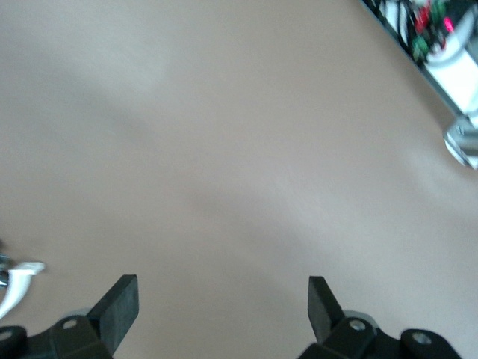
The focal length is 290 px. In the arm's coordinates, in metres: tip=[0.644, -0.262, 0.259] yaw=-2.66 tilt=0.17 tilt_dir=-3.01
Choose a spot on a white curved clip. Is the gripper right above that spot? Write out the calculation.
White curved clip: pixel (20, 274)
Where the gripper would land: (205, 200)
Error right in the picture ≈ -0.250 m
Error up in the picture ≈ -0.085 m
Picture right, in the arm's axes = (cos(yaw), sin(yaw)) = (cos(-2.66), sin(-2.66)) = (-0.886, -0.463)
Picture up, in the arm's axes = (-sin(yaw), cos(yaw)) = (0.463, -0.886)
Move = error right × picture right + error up × picture up = -0.250 × (-0.886, -0.463) + (-0.085) × (0.463, -0.886) = (0.182, 0.191) m
Goal = tip + move = (0.644, -0.262) + (0.182, 0.191) = (0.826, -0.071) m
Length of the move = √(0.182² + 0.191²) = 0.264 m
Lined up (within 0.02 m)? 0.264 ≥ 0.02, so no
